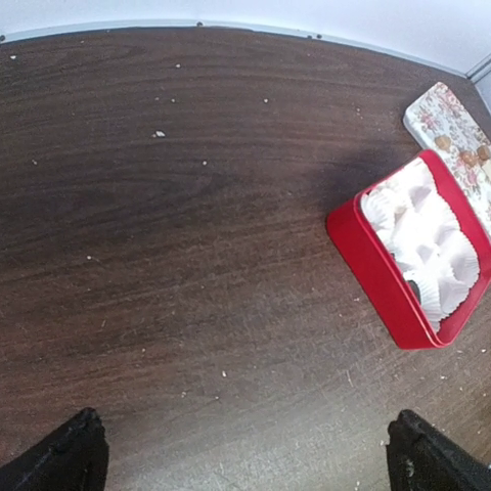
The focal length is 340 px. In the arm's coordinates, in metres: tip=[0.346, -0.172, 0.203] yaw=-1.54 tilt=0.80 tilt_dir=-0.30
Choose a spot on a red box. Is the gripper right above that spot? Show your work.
Red box: at (365, 255)
Spot straight below the gripper: (173, 389)
Offset right in the picture ≈ 0.173 m
Offset up in the picture ≈ 0.124 m
Picture right, in the arm's axes = (cos(yaw), sin(yaw)) = (cos(-1.54), sin(-1.54)) = (0.031, -1.000)
Picture up, in the arm's axes = (-sin(yaw), cos(yaw)) = (1.000, 0.031)
Move = offset right × picture right + offset up × picture up = 0.173 × (0.031, -1.000) + 0.124 × (1.000, 0.031) = (0.129, -0.169) m
Target = tip + move = (0.346, -0.172) + (0.129, -0.169) = (0.475, -0.341) m
Length of the move = √(0.129² + (-0.169)²) = 0.213 m
Lined up (within 0.02 m)? 0.213 ≥ 0.02, so no
